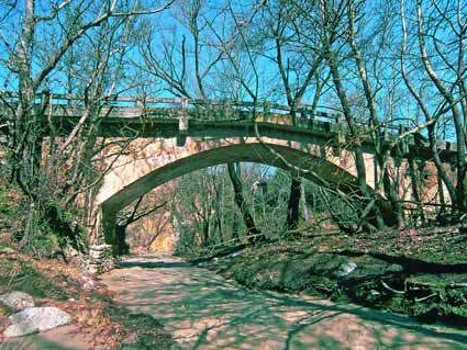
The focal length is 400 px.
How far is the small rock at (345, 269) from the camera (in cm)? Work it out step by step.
Edges: (337, 275), (355, 262)
Physical size ≈ 33.8 cm
Size in the image = √((355 - 337)² + (275 - 262)²) = 22 px
Distance from the camera = focal length × physical size / size in the image = 400 × 33.8 / 22 = 614.5 cm
